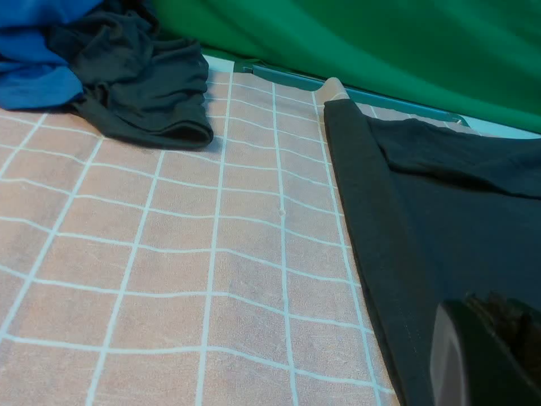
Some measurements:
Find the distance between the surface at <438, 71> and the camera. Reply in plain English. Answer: Looks like 604 mm.
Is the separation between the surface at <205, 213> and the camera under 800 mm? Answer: Yes
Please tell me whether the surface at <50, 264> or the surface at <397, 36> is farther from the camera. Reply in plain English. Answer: That would be the surface at <397, 36>.
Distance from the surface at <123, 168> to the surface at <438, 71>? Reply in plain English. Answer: roughly 402 mm
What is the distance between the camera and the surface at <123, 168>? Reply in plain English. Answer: It's roughly 382 mm from the lens.
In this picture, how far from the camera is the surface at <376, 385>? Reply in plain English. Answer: Maybe 276 mm.
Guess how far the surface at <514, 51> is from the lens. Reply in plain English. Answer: Roughly 593 mm from the viewpoint.
